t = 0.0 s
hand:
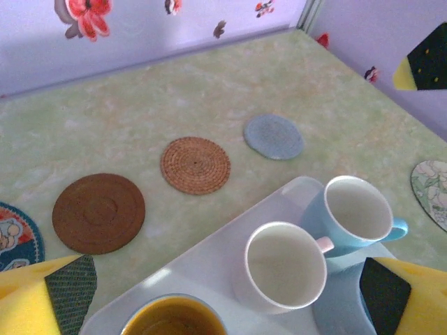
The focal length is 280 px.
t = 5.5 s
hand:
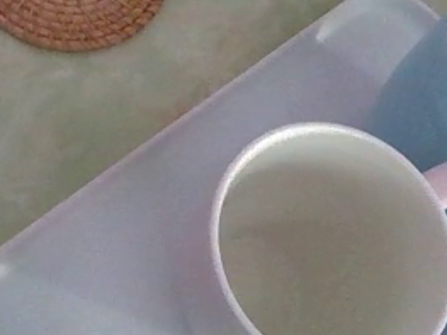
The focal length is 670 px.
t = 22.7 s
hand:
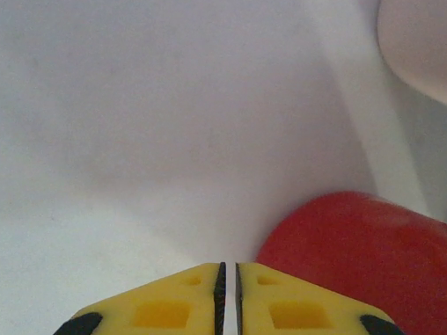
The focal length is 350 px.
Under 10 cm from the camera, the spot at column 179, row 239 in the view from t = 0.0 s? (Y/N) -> N
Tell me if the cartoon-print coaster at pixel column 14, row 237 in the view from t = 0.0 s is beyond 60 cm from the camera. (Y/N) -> N
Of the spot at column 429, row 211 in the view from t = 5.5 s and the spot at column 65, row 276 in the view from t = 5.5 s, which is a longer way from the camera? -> The spot at column 65, row 276 in the view from t = 5.5 s, I'd say.
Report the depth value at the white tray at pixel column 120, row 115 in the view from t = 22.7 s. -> The white tray at pixel column 120, row 115 in the view from t = 22.7 s sits about 11.5 cm away.
